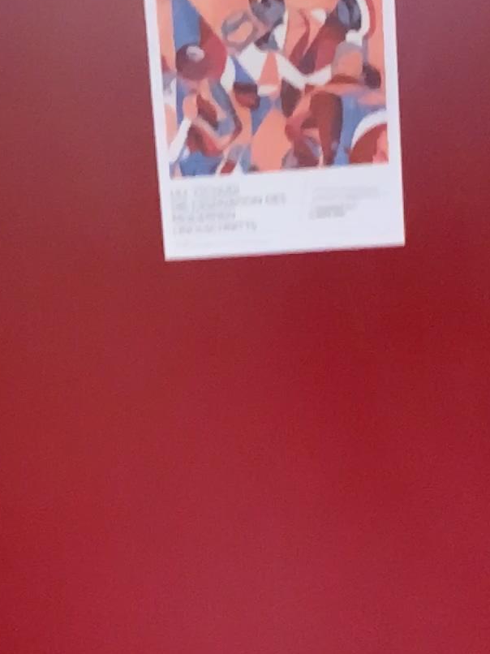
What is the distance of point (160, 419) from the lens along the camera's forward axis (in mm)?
1659

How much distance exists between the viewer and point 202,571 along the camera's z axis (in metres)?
1.69

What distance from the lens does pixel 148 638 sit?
1711 mm

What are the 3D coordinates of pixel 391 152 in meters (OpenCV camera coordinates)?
(0.17, -0.21, 1.57)

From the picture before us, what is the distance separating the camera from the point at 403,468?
164cm

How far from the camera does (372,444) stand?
1635 mm

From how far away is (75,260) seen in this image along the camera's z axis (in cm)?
163

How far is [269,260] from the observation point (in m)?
1.61

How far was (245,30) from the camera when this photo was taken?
156 cm

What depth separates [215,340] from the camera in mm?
1634
